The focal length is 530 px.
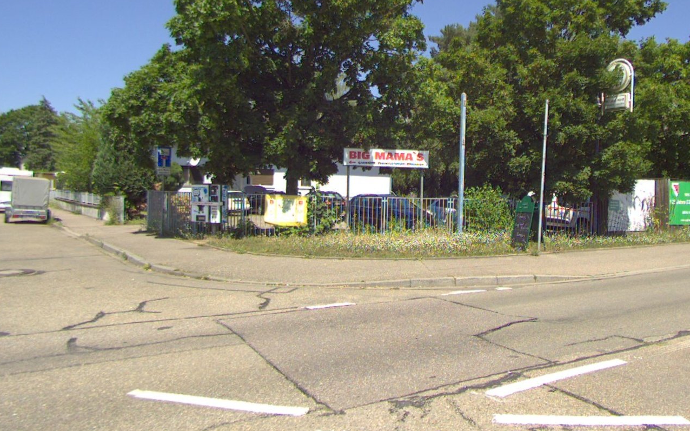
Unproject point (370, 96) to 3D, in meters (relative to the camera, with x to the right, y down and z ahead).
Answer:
(0.79, -3.55, 16.36)

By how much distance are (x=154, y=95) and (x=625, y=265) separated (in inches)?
485

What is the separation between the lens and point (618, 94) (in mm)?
14831

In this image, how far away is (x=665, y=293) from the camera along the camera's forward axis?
26.4 ft

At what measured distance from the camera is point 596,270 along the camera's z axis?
10.5m

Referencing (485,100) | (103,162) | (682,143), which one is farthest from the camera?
(103,162)

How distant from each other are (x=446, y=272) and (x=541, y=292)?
184cm

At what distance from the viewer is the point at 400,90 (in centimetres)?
1570

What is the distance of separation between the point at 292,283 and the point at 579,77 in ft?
33.9

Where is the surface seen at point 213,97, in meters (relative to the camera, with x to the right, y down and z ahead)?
(-3.71, -3.23, 15.29)

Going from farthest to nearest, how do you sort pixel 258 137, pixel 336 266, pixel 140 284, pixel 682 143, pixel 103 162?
pixel 103 162 > pixel 682 143 > pixel 258 137 > pixel 336 266 > pixel 140 284

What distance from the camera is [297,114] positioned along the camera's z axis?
48.8 ft

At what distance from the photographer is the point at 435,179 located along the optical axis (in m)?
51.1

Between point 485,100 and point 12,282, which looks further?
point 485,100

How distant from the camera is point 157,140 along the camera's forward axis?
14787mm

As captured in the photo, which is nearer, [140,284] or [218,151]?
[140,284]

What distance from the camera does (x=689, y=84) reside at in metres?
20.0

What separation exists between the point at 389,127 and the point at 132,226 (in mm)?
11648

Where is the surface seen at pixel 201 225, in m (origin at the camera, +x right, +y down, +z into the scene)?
(-4.21, 0.27, 16.23)

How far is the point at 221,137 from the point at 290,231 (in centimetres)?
314

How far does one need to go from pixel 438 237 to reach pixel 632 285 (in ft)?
17.3

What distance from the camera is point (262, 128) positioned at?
14.9m

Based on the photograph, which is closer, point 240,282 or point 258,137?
point 240,282
